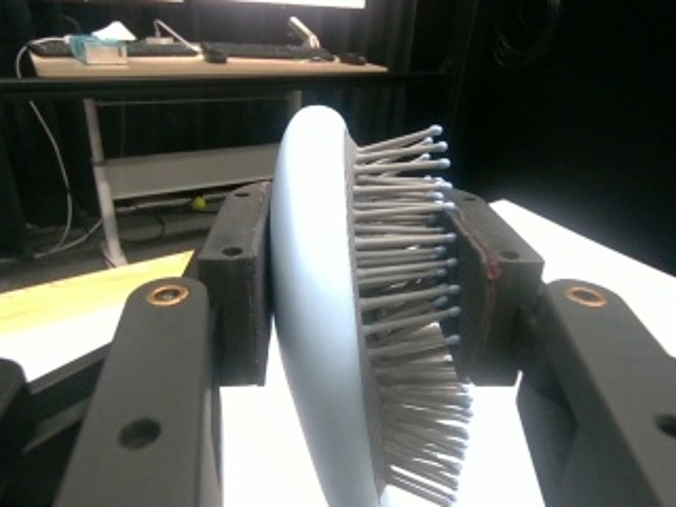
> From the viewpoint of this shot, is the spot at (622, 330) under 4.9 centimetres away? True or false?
false
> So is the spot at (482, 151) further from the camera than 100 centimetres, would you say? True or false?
true
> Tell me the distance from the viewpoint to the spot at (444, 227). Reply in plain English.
Seen from the camera, the spot at (444, 227) lies at a depth of 10.3 centimetres.
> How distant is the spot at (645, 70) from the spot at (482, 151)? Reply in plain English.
The spot at (482, 151) and the spot at (645, 70) sit about 54.7 centimetres from each other.
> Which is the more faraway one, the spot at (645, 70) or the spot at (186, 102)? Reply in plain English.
In this photo, of the spot at (645, 70) and the spot at (186, 102), the more distant one is the spot at (186, 102).
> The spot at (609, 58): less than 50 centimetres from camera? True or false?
false
